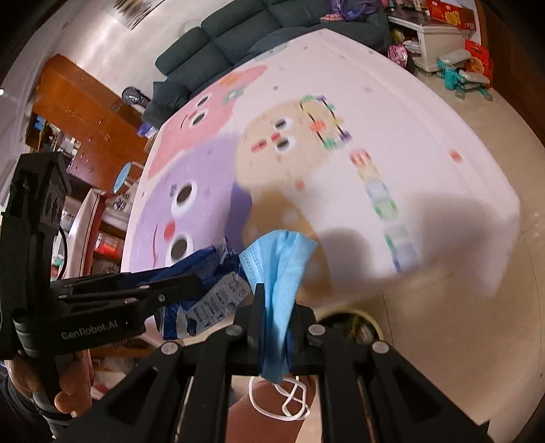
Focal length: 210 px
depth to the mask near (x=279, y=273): 4.1 inches.
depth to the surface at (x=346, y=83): 9.4 inches.
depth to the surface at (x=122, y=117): 61.7 inches.
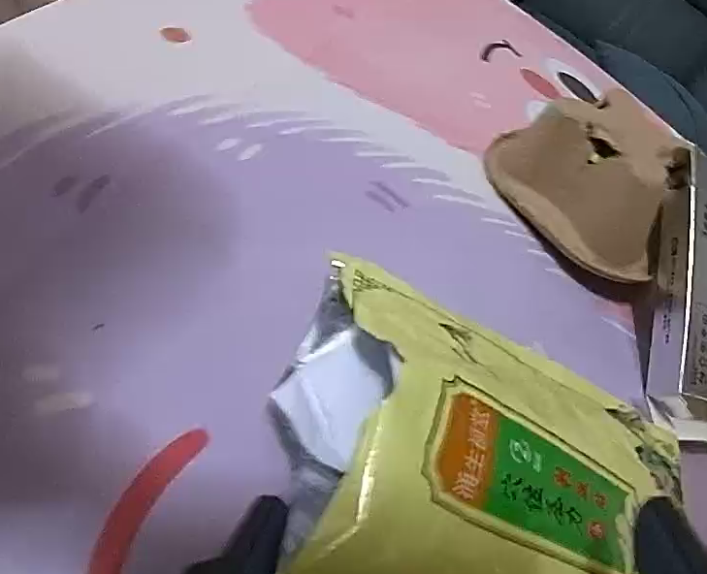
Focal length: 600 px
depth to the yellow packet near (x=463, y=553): 4.4 inches.
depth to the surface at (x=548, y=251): 9.6 inches.
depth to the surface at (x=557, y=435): 5.5 inches.
